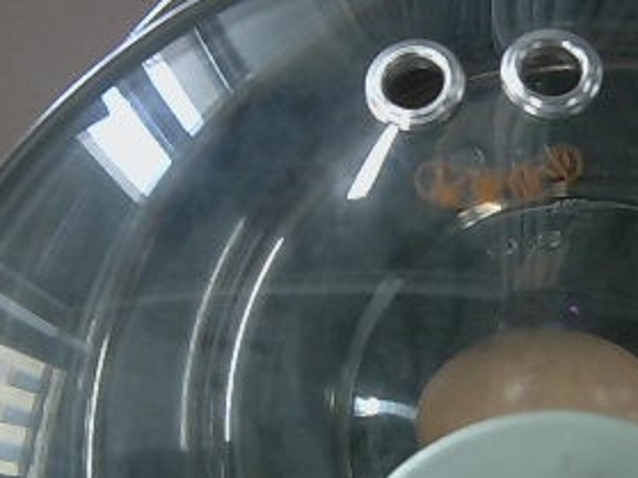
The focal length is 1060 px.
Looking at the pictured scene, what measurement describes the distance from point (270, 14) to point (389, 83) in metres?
0.028

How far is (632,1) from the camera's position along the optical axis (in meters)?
0.187

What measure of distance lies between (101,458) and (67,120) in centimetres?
7.0

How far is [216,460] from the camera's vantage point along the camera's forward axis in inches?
9.21

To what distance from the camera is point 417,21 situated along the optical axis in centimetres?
19.6

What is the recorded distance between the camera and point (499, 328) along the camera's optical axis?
0.771 feet

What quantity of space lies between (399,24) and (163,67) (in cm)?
4.2

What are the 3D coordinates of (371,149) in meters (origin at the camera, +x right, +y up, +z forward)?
(0.011, 0.018, 0.217)

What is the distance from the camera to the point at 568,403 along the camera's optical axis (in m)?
0.227

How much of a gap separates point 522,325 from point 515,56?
6.4 centimetres

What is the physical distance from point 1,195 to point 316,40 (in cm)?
6.1

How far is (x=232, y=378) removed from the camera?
9.18 inches

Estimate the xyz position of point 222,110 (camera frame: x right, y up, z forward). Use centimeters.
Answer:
(-1.7, 2.3, 20.3)

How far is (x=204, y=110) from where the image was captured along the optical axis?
0.661ft

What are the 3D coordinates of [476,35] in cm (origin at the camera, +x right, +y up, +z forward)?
(2.9, 3.8, 19.7)

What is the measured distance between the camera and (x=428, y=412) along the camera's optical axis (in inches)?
9.44

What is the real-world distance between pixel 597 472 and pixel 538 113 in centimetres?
9.1

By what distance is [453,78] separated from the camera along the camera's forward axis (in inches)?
8.06
